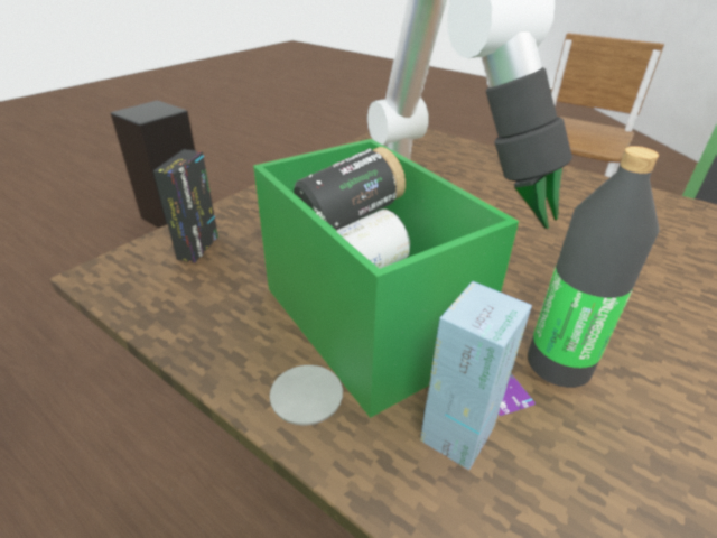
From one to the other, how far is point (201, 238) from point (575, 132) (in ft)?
6.66

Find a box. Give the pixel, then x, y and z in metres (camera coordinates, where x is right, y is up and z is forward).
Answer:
(187, 204), at (-0.286, 0.108, 0.787)

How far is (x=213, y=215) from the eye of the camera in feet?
2.88

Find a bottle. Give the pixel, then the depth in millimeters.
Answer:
[596, 272], 522 millimeters

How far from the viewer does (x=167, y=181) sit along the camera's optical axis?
749 millimetres

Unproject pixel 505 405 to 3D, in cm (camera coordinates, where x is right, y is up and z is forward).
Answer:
(18.8, -17.4, 60.2)

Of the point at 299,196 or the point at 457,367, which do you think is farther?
the point at 299,196

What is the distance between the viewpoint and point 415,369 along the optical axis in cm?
58.4

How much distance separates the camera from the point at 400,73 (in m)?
0.82

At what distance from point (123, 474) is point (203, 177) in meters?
0.96

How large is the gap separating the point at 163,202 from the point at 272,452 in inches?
17.92

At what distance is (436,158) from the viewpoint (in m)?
1.24

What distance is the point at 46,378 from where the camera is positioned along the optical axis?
158.6 centimetres

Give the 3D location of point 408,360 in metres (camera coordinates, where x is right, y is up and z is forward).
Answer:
(0.060, -0.109, 0.564)

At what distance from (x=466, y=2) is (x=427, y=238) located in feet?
0.98

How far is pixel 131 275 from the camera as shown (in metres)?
0.81

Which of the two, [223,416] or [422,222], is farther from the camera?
[422,222]

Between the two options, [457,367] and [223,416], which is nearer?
[457,367]

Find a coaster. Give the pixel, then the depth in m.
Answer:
[306,395], 0.605 m

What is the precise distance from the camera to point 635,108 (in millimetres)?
2228
